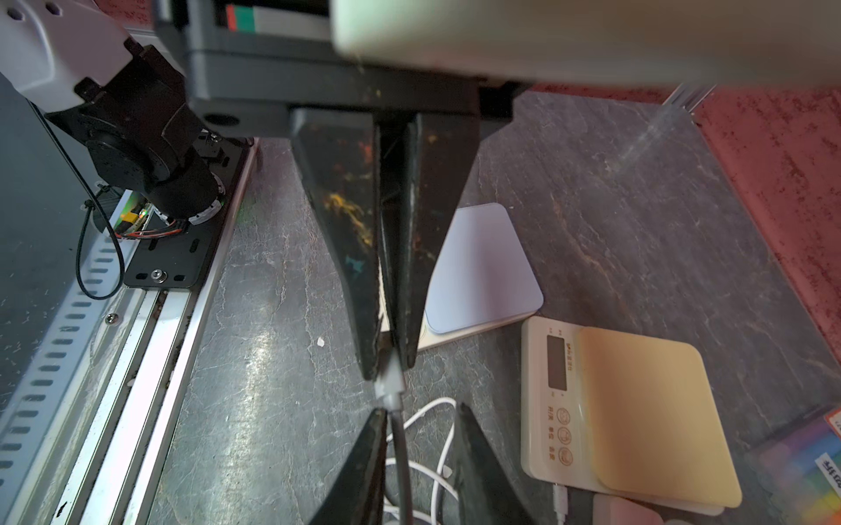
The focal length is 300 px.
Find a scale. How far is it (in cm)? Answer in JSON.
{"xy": [620, 423], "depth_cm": 26.0}
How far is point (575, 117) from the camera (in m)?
0.491
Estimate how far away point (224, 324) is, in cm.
29.0
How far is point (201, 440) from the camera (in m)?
0.248
